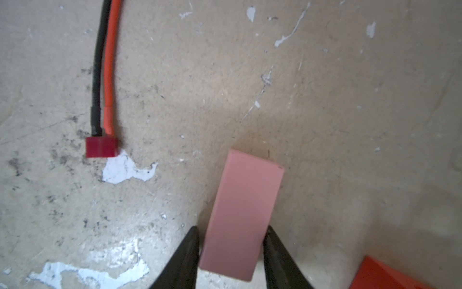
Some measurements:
Input: In the gripper frame, how far must I translate up or down so I'm aligned with the pink block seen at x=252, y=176?
A) 1.5 inches down
B) 1.5 inches up
Output: B
Input: Which way is the pink block from the fingertips, left or right, and how far in inches?
Output: 0.5 inches to the right
